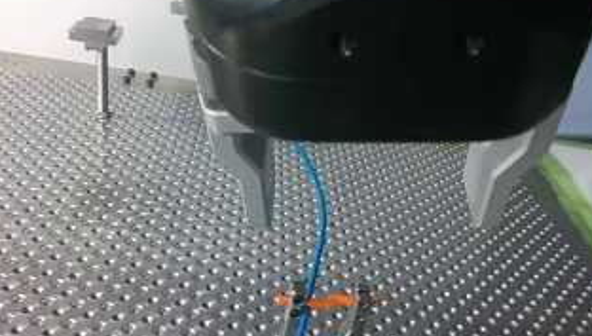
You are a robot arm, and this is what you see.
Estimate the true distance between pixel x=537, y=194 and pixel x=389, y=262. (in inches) ~10.9 inches
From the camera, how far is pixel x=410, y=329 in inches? ~17.5 inches
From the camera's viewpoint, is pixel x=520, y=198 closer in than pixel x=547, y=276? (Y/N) N
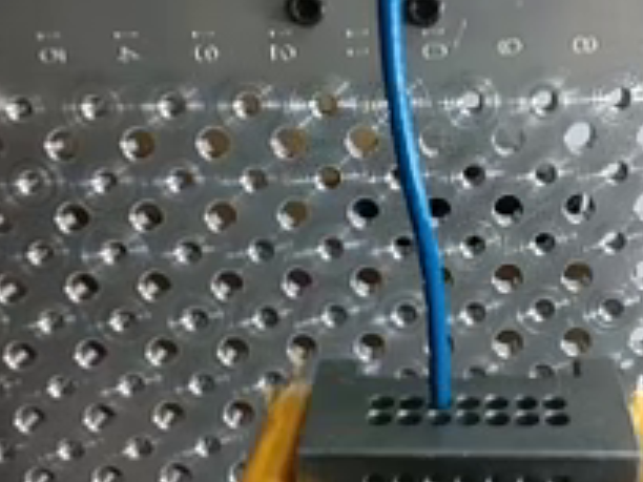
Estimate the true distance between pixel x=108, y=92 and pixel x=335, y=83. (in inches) ~2.4 inches
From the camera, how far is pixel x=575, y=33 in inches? ~9.7 inches
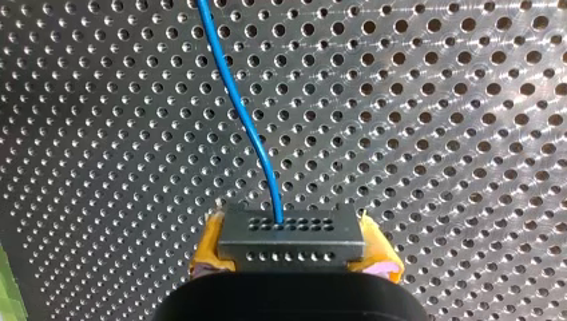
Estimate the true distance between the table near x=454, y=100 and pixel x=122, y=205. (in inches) ~11.6 inches
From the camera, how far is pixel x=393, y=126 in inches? ~11.3 inches
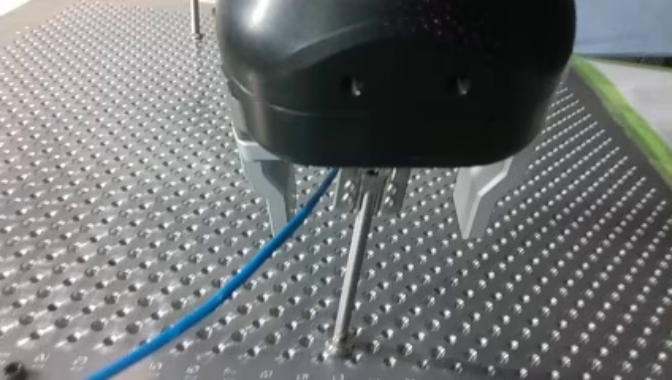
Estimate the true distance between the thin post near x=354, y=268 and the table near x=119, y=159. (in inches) ~10.5 inches
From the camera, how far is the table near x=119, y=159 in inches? ~16.3 inches
